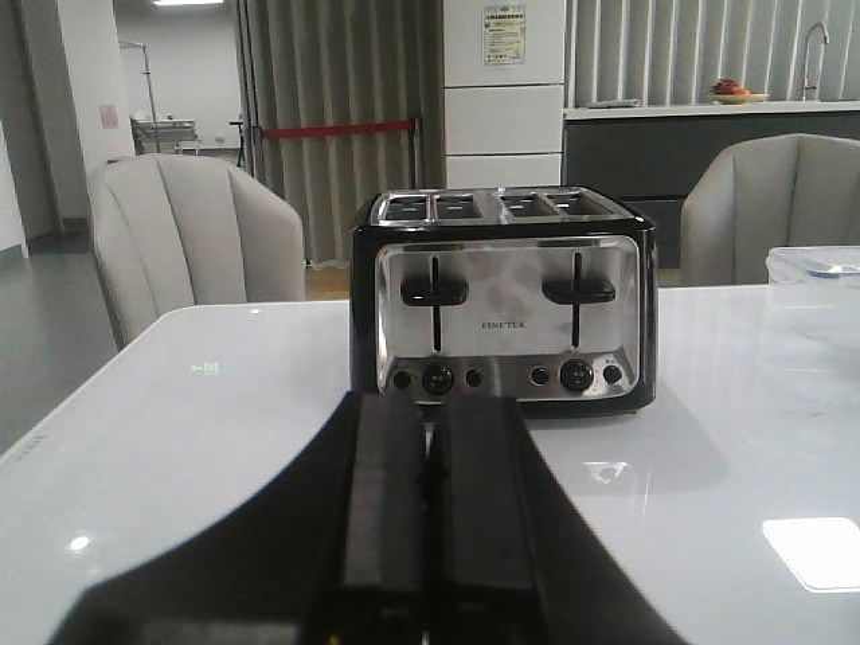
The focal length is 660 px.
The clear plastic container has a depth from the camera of 758 millimetres.
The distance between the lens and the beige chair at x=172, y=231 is 1496 millimetres.
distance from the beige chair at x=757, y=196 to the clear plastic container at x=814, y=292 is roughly 1047 millimetres
